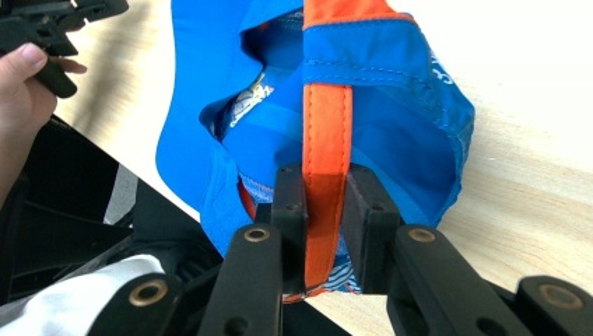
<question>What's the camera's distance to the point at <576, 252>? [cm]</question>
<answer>12.2 cm</answer>
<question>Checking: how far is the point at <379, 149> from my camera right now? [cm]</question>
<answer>13.1 cm</answer>
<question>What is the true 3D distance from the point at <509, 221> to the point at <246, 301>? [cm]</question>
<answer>13.3 cm</answer>
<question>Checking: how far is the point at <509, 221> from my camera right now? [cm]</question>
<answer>13.5 cm</answer>
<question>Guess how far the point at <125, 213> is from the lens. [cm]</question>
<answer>135.7 cm</answer>
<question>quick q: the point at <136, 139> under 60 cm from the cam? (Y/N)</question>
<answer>Y</answer>
